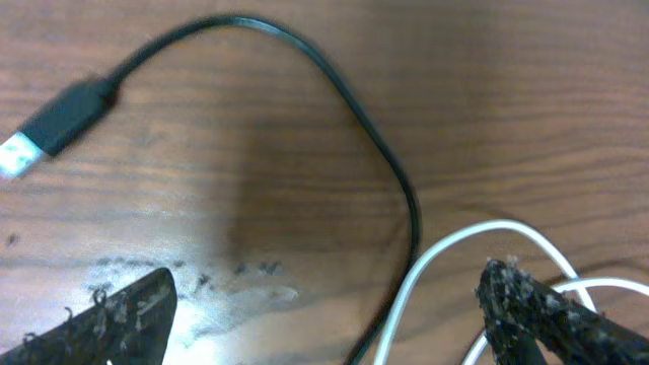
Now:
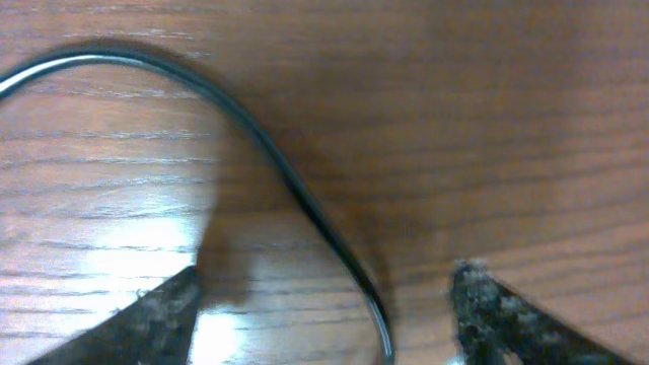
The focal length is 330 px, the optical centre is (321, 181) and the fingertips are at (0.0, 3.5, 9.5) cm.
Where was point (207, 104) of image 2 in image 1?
[299, 56]
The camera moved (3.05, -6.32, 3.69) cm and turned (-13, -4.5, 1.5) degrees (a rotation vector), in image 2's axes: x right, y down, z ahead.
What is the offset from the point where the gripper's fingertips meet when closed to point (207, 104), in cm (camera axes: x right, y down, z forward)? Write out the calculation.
Same point in image 1: (299, 56)
Lens distortion: small
With the camera's turn undone = (299, 56) rotated by (13, 4.5, -1.5) degrees = (319, -39)
Shift in y = -39 - 104 = -143 px
Pixels from centre = -39 - 181 = -220 px
Depth = (focal length * move down - pixels from centre * move ahead) / shift = (330 * (-6.32) - (-220) * 3.69) / (-143) = (-2085.6 - (-811.8)) / (-143) = -1273.8 / (-143) = 8.9 cm
Right of the camera = (x - centre x) * depth / focal length = (207 - 321) * 8.9 / 330 = -3.1 cm
Down from the camera = (y - centre y) * depth / focal length = (104 - 181) * 8.9 / 330 = -2.1 cm
From the fingertips = (right, down, depth) - fingertips = (-3.1, -2.1, 8.9) - (0.0, 3.5, 9.5) = (-3.1, -5.6, -0.6) cm
Would the fingertips close on that exact spot? no
